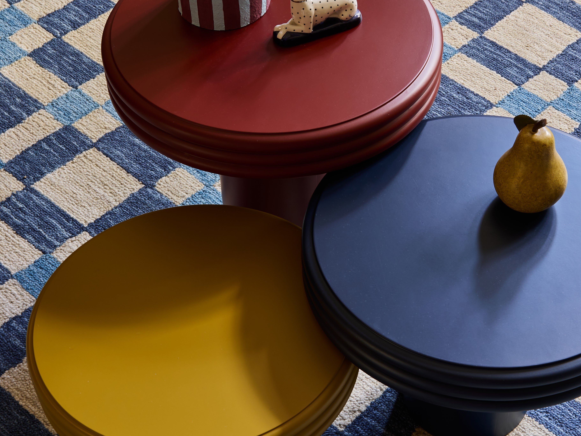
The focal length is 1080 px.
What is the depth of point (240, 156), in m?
1.355
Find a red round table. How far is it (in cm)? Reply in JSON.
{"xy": [276, 84], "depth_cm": 141.6}
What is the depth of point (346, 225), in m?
1.353
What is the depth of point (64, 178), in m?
1.855
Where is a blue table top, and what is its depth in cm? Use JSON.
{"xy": [488, 249], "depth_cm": 133.3}
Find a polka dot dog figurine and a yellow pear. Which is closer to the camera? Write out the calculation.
Polka dot dog figurine: at (314, 13), depth: about 146.4 cm
Yellow pear: at (531, 169), depth: about 133.0 cm
Comparison: 133.0 < 146.4
Answer: yellow pear
